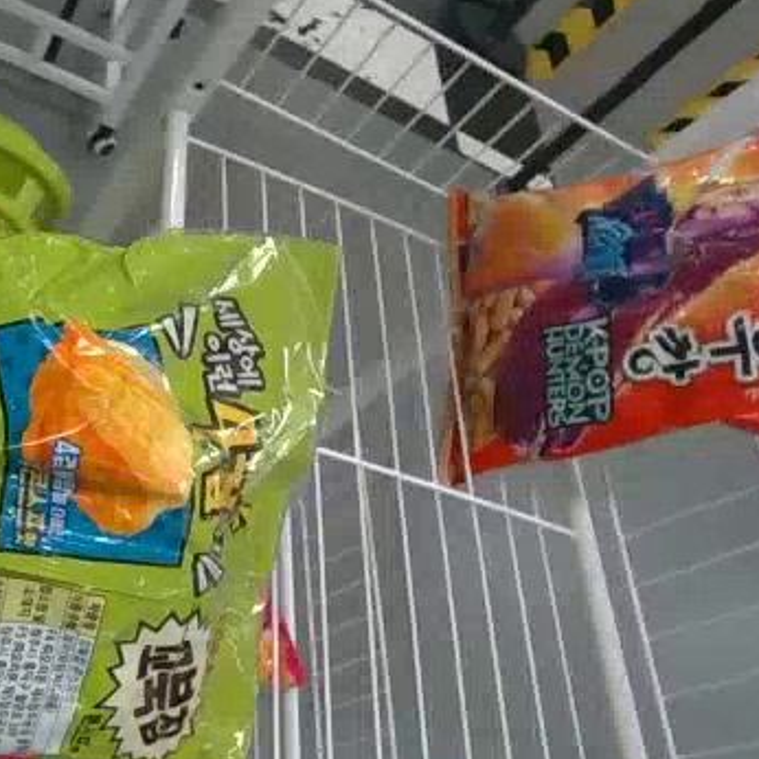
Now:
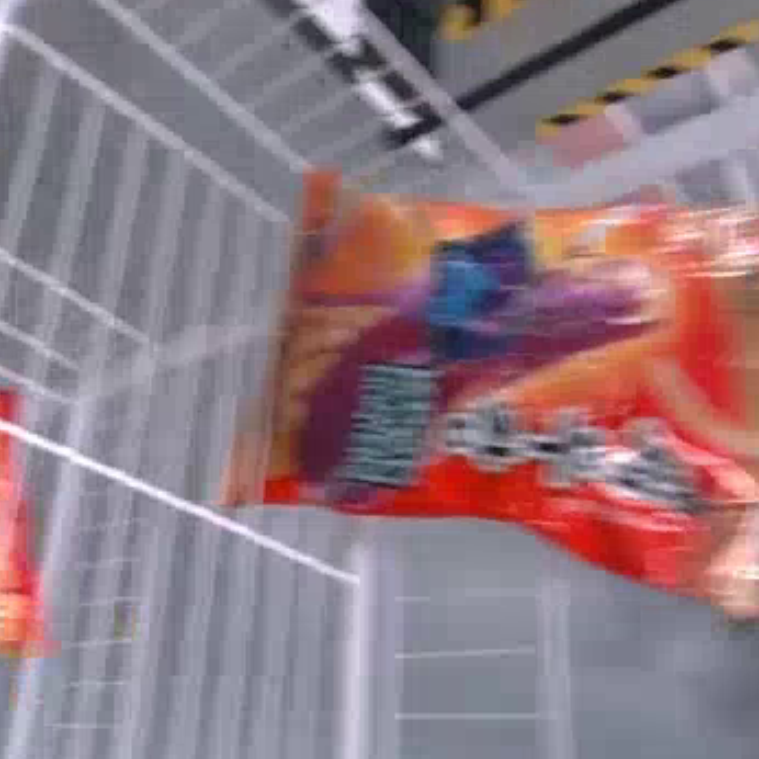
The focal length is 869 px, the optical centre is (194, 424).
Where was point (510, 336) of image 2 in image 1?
[666, 271]
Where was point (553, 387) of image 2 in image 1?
[719, 300]
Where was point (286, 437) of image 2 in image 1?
[485, 411]
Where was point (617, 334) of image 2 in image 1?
out of view
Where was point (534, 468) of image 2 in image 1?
[721, 371]
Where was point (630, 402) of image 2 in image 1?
out of view
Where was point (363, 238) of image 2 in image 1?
[509, 232]
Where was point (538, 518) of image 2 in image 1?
[738, 413]
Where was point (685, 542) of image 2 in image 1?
out of view
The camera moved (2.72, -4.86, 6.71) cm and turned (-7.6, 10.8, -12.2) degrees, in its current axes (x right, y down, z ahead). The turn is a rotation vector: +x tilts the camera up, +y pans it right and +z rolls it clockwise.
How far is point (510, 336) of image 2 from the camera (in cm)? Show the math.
Match in image 1: (666, 271)
Lens distortion: small
Corrected for the turn = (666, 271) rotated by (7.6, -10.8, 12.2) degrees = (512, 249)
Parallax in y = 249 − 336 = -87 px
Pixels from centre = 249 − 424 = -175 px
Depth = (focal length × move down − pixels from centre × move ahead) ÷ parallax = (869 × (-4.86) − (-175) × 6.71) ÷ (-87) = (-4223.34 − (-1174.25)) ÷ (-87) = -3049.09 ÷ (-87) = 35.0 cm
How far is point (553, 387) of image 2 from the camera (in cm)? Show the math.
Match in image 1: (719, 300)
Lens distortion: small
Corrected for the turn = (719, 300) rotated by (7.6, -10.8, 12.2) degrees = (549, 287)
Parallax in y = 287 − 387 = -100 px
Pixels from centre = 287 − 424 = -137 px
Depth = (focal length × move down − pixels from centre × move ahead) ÷ parallax = (869 × (-4.86) − (-137) × 6.71) ÷ (-100) = (-4223.34 − (-919.27)) ÷ (-100) = -3304.07 ÷ (-100) = 33.0 cm
